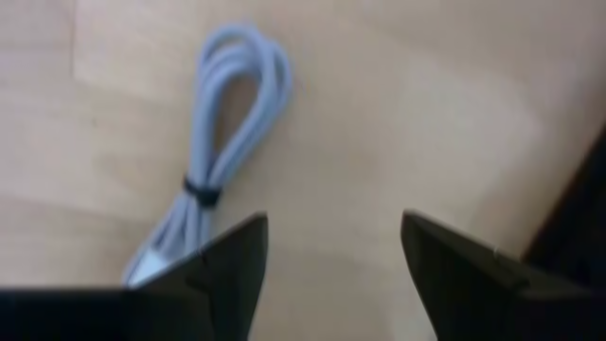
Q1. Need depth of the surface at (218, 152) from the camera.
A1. 116 mm.

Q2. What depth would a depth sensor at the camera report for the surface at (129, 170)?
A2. 117 mm.

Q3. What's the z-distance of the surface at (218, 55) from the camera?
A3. 103 mm.

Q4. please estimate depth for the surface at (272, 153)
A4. 122 mm.

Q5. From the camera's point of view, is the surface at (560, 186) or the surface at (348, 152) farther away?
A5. The surface at (560, 186).

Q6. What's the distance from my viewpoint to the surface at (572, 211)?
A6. 142 mm.

